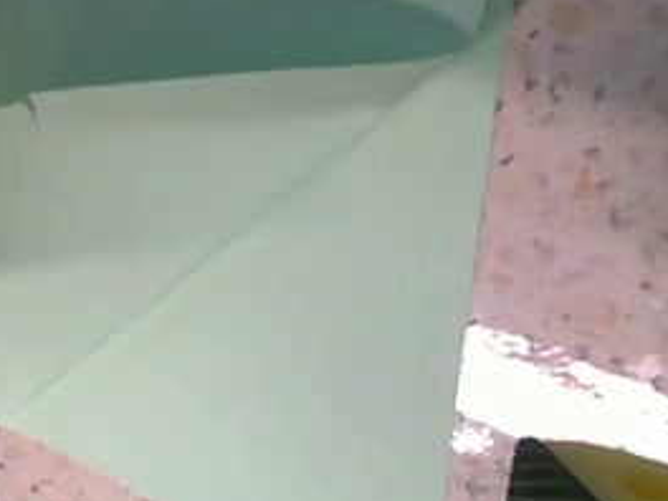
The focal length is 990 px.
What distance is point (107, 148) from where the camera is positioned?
0.136 meters

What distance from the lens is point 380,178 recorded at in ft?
0.445

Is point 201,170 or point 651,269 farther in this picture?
point 201,170

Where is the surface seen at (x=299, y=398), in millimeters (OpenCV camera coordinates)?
(-6, 22, 155)

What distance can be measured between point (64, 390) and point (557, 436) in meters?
0.093

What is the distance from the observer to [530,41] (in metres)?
0.119

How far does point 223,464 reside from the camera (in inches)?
6.62

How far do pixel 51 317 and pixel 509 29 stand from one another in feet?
0.290

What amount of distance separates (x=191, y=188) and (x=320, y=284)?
0.077ft

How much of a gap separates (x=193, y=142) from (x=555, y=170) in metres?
0.049

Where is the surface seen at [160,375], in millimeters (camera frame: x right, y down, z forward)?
(-30, 21, 170)

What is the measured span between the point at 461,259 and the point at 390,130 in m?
0.019

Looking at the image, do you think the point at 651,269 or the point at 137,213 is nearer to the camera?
the point at 651,269

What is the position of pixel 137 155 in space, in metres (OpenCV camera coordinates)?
(-0.028, -0.013, 0.138)

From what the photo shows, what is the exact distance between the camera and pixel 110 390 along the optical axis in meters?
0.178

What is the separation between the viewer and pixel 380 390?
0.480 ft

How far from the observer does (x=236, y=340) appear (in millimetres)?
158

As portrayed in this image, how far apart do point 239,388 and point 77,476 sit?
0.049m

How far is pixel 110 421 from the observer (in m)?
0.180

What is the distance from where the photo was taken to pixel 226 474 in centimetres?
16.9

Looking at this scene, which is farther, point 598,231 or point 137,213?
point 137,213
